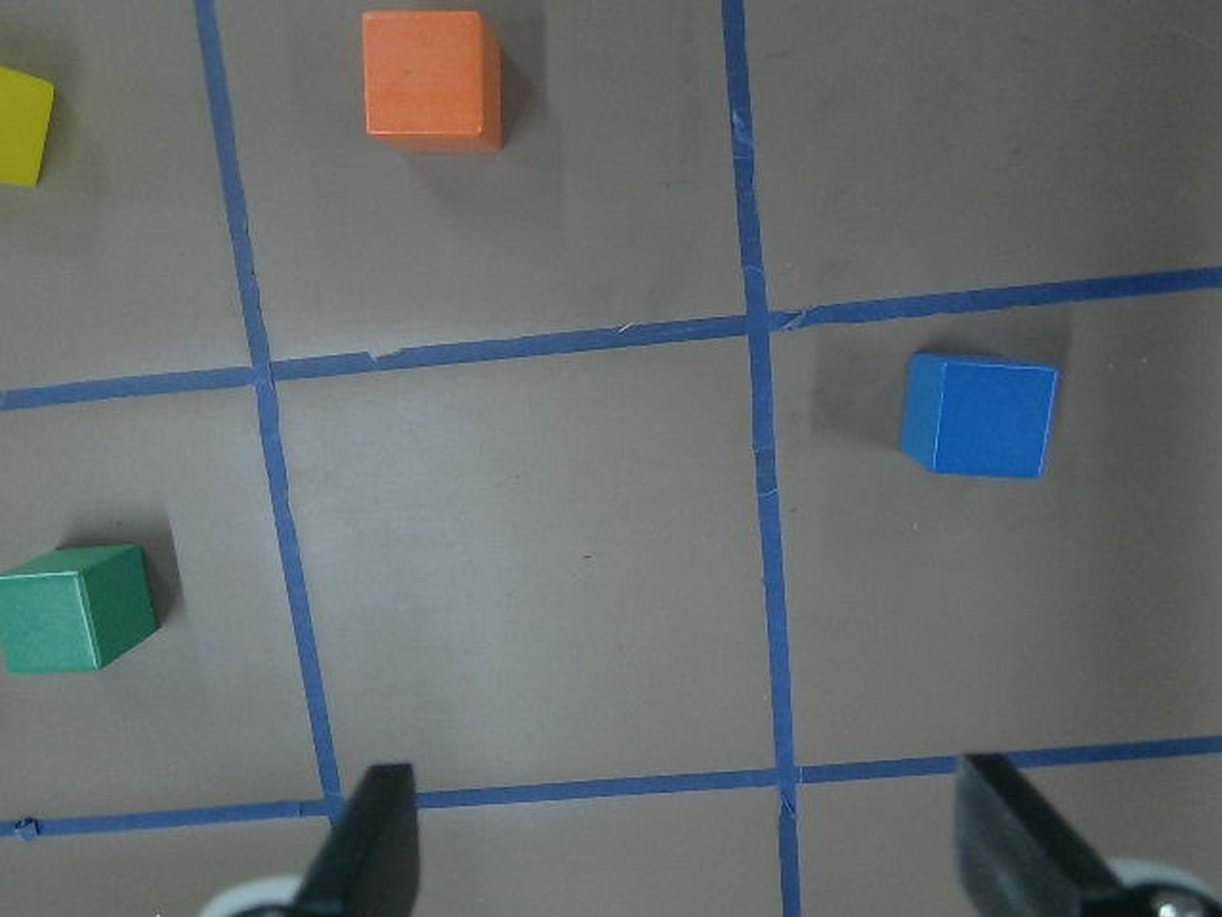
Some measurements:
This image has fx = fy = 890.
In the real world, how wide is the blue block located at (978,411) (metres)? 0.064 metres
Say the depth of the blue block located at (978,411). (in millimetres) 380 millimetres
